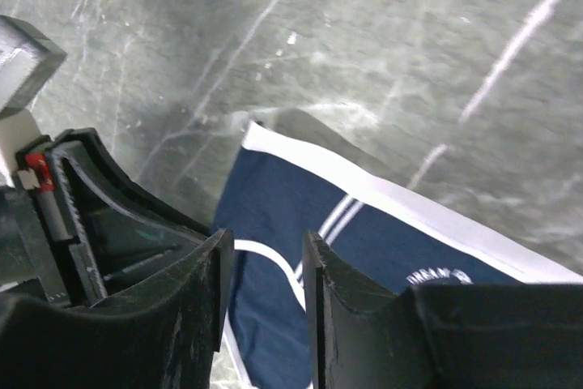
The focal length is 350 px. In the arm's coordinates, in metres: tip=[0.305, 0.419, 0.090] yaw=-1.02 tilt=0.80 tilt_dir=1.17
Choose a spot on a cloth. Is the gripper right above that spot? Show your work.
Cloth: pixel (297, 190)
Where the gripper would land: (333, 199)
Gap right in the picture ~ -0.024 m
Gap up in the picture ~ 0.003 m
Picture right, in the arm's axes = (cos(yaw), sin(yaw)) = (cos(-1.02), sin(-1.02)) = (0.523, -0.852)
Picture up, in the arm's axes = (-sin(yaw), cos(yaw)) = (0.852, 0.523)
Move = gap right * picture right + gap up * picture up = -0.024 * (0.523, -0.852) + 0.003 * (0.852, 0.523) = (-0.010, 0.022) m
Goal = tip + move = (0.305, 0.419) + (-0.010, 0.022) = (0.295, 0.441) m
Length of the move = sqrt((-0.010)**2 + 0.022**2) = 0.024 m
Lined up (within 0.02 m)? 0.024 >= 0.02, so no
